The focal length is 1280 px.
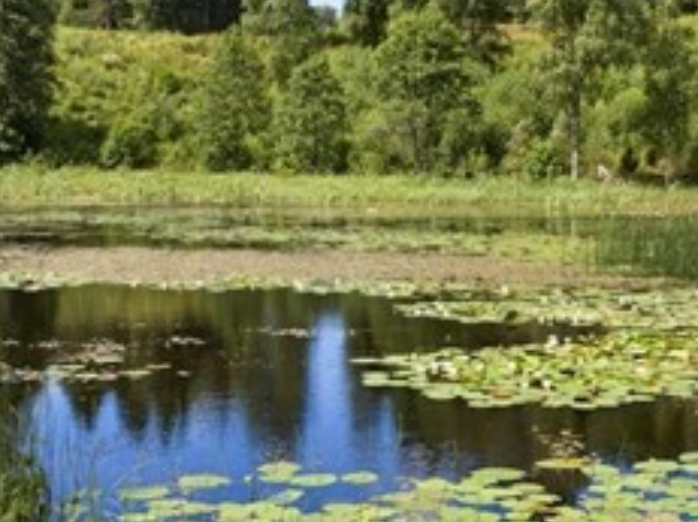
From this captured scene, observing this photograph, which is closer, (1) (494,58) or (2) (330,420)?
(2) (330,420)

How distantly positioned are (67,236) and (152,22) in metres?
53.2

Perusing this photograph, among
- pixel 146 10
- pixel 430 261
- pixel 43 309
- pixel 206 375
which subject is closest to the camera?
pixel 206 375

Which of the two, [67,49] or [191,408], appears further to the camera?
[67,49]

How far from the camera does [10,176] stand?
135 feet

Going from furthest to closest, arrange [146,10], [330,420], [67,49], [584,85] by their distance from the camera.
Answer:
[146,10] → [67,49] → [584,85] → [330,420]

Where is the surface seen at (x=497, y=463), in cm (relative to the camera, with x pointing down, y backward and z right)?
(127, -797, 93)

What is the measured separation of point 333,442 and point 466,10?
51.8 meters

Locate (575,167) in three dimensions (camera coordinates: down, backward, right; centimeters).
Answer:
(-294, -3954, 712)

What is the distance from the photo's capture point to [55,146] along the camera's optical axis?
47.8m

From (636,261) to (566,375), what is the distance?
941cm

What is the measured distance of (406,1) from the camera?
65877mm

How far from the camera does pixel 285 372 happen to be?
1137cm

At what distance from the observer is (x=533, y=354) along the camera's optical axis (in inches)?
444

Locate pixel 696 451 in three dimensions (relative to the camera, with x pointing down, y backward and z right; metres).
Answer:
(1.25, -8.20, 2.28)

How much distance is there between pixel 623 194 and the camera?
35486 millimetres

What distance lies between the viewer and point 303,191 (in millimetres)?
37020

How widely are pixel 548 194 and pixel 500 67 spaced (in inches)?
806

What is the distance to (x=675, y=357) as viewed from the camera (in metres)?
11.1

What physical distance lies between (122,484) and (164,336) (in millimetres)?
5818

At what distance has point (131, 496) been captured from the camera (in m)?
7.09

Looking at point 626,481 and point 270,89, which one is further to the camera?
point 270,89

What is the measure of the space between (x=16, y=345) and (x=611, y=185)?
2782 cm
